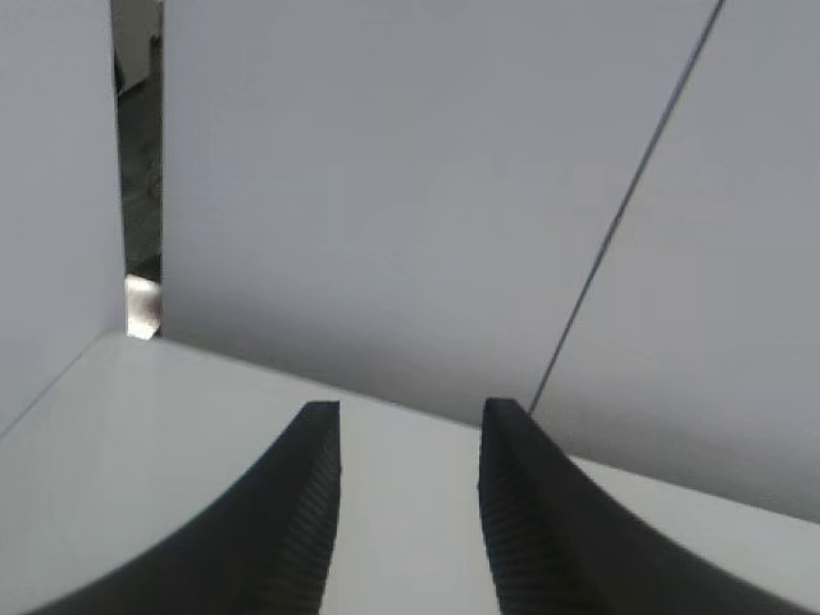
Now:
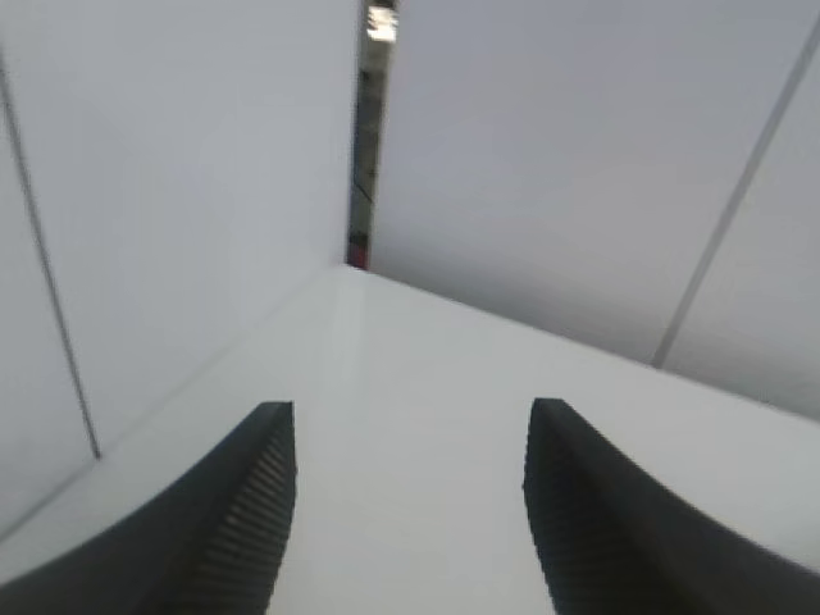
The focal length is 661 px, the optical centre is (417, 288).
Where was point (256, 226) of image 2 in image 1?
out of view
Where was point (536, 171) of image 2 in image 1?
[317, 95]
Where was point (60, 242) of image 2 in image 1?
out of view
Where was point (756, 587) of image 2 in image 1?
on the gripper
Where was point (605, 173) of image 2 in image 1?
[411, 100]
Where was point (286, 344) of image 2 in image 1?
out of view
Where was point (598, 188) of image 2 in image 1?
[404, 122]
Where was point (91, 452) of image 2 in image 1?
out of view
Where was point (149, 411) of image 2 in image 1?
out of view
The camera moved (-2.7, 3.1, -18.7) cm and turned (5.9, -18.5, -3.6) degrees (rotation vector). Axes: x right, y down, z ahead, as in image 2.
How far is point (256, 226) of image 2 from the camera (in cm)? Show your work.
In image 1: out of view, so can't triangulate
Depth ≈ 57.4 cm
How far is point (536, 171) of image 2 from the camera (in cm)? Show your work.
In image 1: (317, 95)
Lens distortion: small
Without the rotation = (317, 95) rotated by (-5.9, 18.5, 3.6) degrees = (542, 167)
Shift in x = 542 - 536 = 6 px, too small to triangulate
Depth ≈ 68.7 cm
